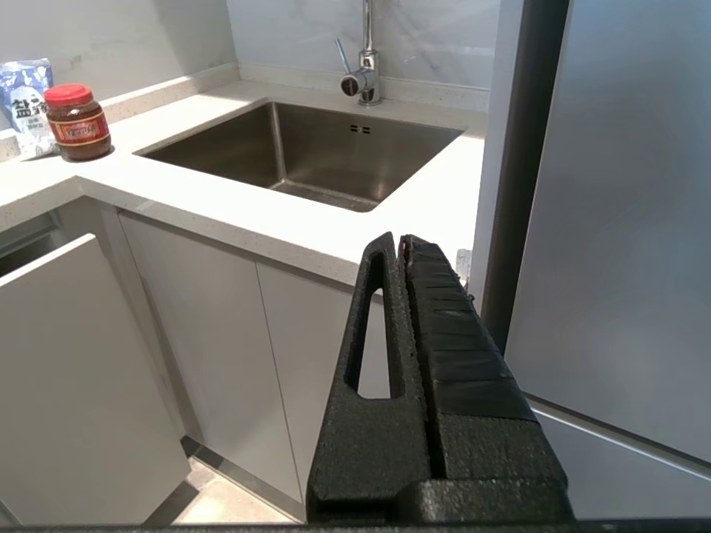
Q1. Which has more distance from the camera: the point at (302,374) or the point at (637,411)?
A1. the point at (302,374)

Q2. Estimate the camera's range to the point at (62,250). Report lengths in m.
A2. 0.720m

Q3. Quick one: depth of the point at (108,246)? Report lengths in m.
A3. 0.867m

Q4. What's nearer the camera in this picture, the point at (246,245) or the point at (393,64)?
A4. the point at (246,245)

